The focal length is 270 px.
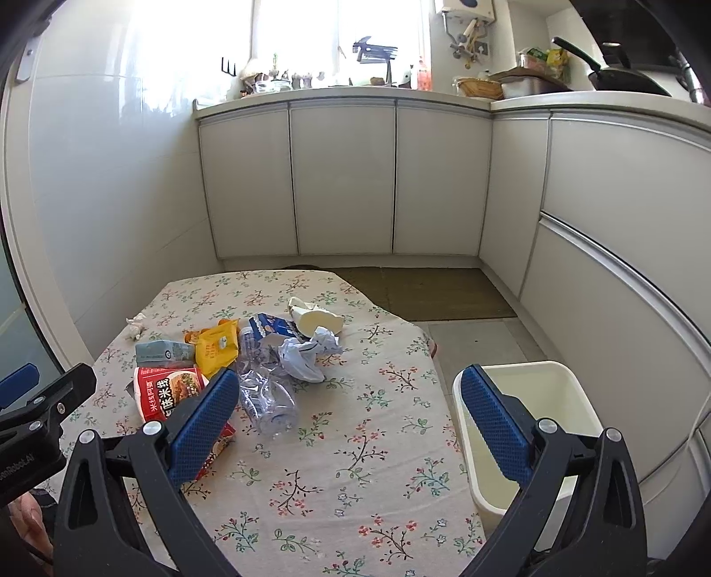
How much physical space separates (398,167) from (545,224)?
1.911 feet

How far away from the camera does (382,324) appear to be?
48.5 centimetres

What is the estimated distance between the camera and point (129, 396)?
0.300 m

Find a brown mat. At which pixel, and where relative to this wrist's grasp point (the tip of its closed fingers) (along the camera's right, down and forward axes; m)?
(427, 293), offset (0.300, -0.037, 0.912)

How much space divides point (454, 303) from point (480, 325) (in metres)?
0.143

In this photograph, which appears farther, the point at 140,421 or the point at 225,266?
the point at 225,266

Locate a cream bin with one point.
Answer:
[533, 413]

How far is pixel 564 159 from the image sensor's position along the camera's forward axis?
49.6 cm

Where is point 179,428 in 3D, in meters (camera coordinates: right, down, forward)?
(-0.054, 0.043, 0.066)

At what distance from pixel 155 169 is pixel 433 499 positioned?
105.5 cm

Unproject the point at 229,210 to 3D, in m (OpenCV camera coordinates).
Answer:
(-0.517, -0.358, 1.055)

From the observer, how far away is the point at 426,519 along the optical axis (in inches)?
7.42

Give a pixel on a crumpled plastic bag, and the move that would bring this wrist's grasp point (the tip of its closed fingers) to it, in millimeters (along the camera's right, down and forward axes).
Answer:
(307, 351), offset (-53, 34, 198)

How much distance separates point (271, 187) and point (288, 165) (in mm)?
113

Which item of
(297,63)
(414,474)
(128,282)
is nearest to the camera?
(414,474)

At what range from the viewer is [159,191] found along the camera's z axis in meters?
0.709

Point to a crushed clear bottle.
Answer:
(267,400)

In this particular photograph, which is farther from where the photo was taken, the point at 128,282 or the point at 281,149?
the point at 281,149

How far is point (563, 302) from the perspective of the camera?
1.895 ft

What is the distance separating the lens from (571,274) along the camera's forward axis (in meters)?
0.539

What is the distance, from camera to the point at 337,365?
38.2 cm
